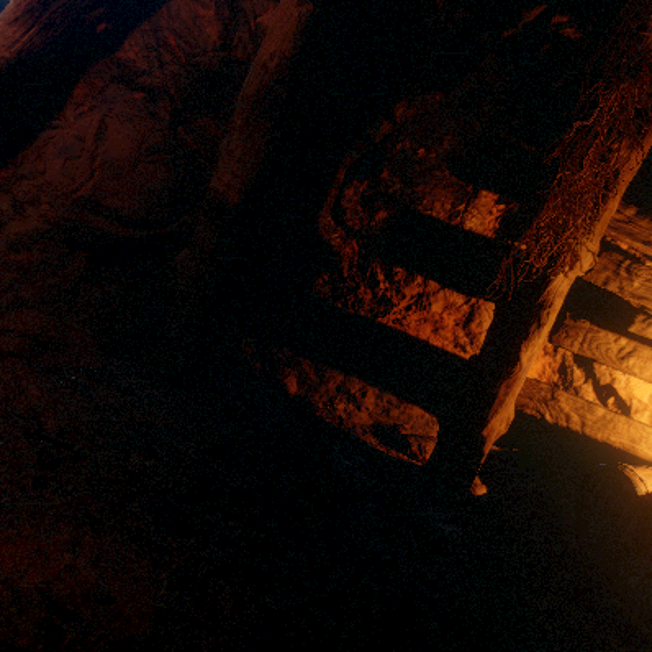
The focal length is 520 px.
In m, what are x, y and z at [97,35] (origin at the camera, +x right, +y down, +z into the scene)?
(-1.34, -1.75, 3.18)

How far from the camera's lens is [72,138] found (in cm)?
341

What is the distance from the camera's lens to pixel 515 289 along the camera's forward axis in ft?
10.4

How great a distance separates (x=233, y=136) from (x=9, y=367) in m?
1.75

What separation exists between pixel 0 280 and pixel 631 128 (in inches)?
147

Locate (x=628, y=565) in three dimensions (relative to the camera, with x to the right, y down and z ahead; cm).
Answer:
(229, 179, 384)

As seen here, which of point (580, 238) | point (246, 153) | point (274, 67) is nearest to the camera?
point (580, 238)

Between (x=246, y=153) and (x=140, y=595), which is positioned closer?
(x=140, y=595)

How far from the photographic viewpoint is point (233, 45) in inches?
126

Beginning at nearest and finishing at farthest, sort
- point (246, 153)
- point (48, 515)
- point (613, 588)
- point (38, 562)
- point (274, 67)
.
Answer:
1. point (38, 562)
2. point (48, 515)
3. point (274, 67)
4. point (246, 153)
5. point (613, 588)

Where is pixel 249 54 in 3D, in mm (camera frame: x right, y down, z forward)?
(-457, -1699, 3218)

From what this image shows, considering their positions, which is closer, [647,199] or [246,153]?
[246,153]

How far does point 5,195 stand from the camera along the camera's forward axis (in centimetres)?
351

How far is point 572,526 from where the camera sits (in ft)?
13.2

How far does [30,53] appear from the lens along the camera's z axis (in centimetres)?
312

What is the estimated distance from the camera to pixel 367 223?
12.1ft

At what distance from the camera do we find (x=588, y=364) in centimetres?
404

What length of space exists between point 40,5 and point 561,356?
421 centimetres

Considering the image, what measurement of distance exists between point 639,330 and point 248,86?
298 cm

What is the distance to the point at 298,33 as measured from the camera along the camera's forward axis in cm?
279

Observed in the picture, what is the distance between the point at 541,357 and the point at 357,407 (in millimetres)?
1552

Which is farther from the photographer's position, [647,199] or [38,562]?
[647,199]

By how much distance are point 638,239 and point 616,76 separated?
120 centimetres
